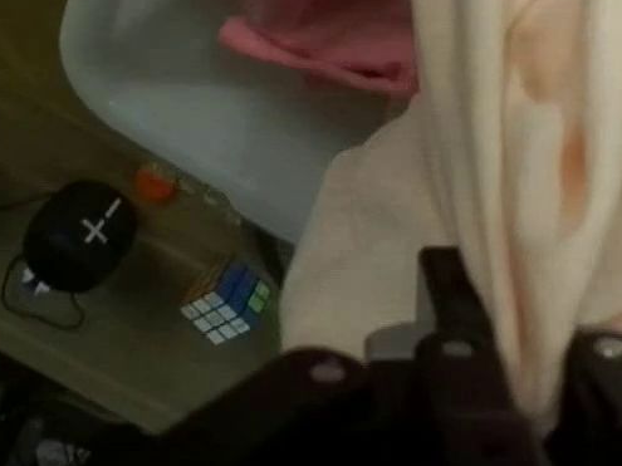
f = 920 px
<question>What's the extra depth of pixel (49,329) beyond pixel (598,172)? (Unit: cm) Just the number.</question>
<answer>99.6</answer>
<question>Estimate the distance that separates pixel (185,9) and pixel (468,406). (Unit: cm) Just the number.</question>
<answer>34.3</answer>
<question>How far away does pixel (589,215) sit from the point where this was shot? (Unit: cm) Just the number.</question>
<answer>14.5</answer>
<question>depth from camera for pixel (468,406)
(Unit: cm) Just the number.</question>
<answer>11.0</answer>
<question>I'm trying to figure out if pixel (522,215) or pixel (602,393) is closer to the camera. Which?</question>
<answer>pixel (602,393)</answer>
